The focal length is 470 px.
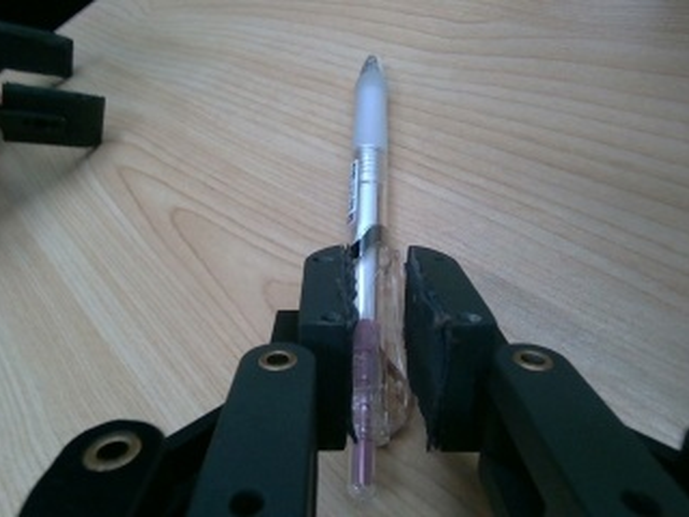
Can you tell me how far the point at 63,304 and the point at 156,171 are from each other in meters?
0.064

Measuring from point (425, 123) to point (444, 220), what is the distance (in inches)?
1.65

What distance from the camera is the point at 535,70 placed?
0.154m

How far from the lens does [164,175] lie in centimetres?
18.9

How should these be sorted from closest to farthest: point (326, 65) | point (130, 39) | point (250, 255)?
point (250, 255), point (326, 65), point (130, 39)

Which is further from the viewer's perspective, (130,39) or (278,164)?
(130,39)

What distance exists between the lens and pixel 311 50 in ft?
0.673

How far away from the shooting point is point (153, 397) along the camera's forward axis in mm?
131

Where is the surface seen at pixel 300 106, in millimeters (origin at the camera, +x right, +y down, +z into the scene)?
(-18, -60, 184)

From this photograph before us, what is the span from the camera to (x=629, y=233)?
0.112 meters

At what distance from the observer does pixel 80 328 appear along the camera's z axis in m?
0.156

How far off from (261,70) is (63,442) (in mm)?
164

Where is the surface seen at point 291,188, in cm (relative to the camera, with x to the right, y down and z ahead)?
(-1.8, -2.4, 16.0)

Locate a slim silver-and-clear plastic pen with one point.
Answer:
(369, 216)

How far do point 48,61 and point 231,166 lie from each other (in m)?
0.176

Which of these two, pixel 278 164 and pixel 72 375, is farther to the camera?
pixel 278 164

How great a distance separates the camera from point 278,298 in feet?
0.445

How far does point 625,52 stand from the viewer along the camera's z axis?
14.5 cm
